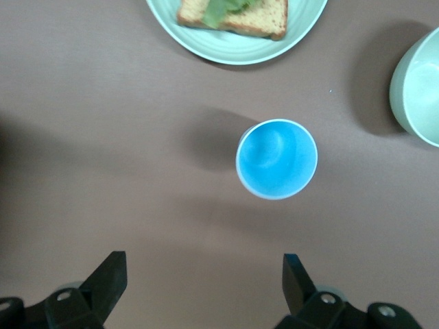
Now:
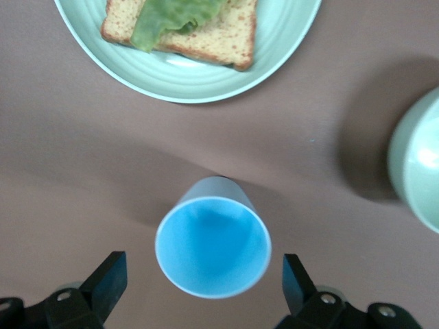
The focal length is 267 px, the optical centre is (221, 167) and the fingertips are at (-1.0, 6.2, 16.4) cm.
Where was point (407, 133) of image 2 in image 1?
[403, 74]
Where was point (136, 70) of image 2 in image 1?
[200, 45]
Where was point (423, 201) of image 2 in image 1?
[423, 126]
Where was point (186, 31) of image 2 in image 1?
[239, 11]
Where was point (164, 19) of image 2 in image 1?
[226, 2]
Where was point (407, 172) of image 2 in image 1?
[406, 102]
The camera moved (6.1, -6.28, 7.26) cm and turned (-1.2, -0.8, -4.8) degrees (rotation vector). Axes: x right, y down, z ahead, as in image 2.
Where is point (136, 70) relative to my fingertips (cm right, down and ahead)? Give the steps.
Same point in image 1: (200, 45)
Lens distortion: small
Without the rotation = (200, 45) rotated by (1.2, 0.8, 4.8) degrees = (214, 37)
Shift in x = 214 − 136 = 78 px
Pixels from centre = 214 − 221 = -7 px
Depth = (focal length × move right − pixels from centre × move ahead) ÷ shift = (267 × 6.1 − (-7) × 7.26) ÷ 78 = (1628.7 − (-50.82)) ÷ 78 = 1679.52 ÷ 78 = 21.5 cm
Right of the camera = (x − centre x) × depth ÷ focal length = (136 − 221) × 21.5 ÷ 267 = -6.8 cm
Down from the camera = (y − centre y) × depth ÷ focal length = (70 − 167) × 21.5 ÷ 267 = -7.8 cm
From the fingertips = (right, down, depth) − fingertips = (-6.8, -7.8, 21.5) − (-1.0, 6.2, 16.4) = (-5.8, -14.0, 5.1) cm
Between the fingers? no
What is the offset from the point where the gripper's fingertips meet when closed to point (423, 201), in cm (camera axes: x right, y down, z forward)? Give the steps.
Same point in image 1: (423, 126)
Lens distortion: small
Without the rotation = (423, 126) rotated by (1.2, 0.8, 4.8) degrees = (433, 137)
Shift in y = 137 − 201 = -64 px
Pixels from centre = 137 − 167 = -30 px
Depth = (focal length × move down − pixels from centre × move ahead) ÷ shift = (267 × (-6.28) − (-30) × 7.26) ÷ (-64) = (-1676.76 − (-217.8)) ÷ (-64) = -1458.96 ÷ (-64) = 22.8 cm
Right of the camera ≈ 17.5 cm
Down from the camera ≈ 3.0 cm
From the fingertips = (right, down, depth) − fingertips = (17.5, 3.0, 22.8) − (-1.0, 6.2, 16.4) = (18.5, -3.2, 6.4) cm
Between the fingers? no
